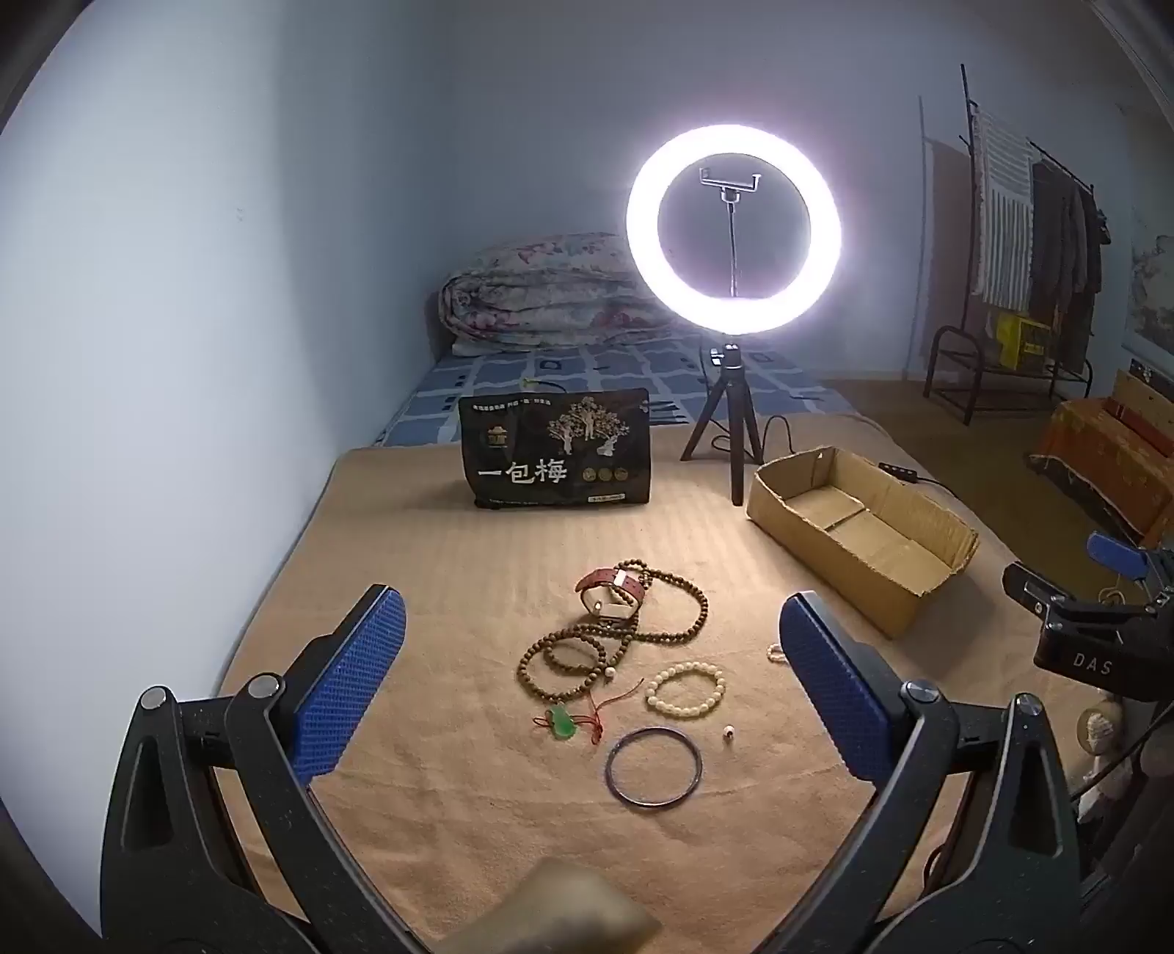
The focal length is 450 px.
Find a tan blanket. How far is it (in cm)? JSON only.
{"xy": [450, 793], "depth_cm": 25.5}
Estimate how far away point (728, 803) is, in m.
0.241
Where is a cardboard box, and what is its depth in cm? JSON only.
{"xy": [862, 528], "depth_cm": 48.6}
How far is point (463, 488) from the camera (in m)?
0.620
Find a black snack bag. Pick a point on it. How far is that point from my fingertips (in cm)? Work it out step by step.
Where the fingertips would meet: at (588, 581), depth ≈ 13.1 cm
Black snack bag: at (532, 448), depth ≈ 55.2 cm
Ahead = object depth - fingertip depth = 55.2 - 13.1 = 42.1 cm
Right of the fingertips ≈ -6.9 cm
Down from the fingertips ≈ -5.4 cm
Distance = √(ahead² + right² + down²) = √(42.1² + (-6.9)² + (-5.4)²) = 43.0 cm
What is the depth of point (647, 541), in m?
0.505
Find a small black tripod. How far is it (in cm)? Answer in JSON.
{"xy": [731, 382], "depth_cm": 55.5}
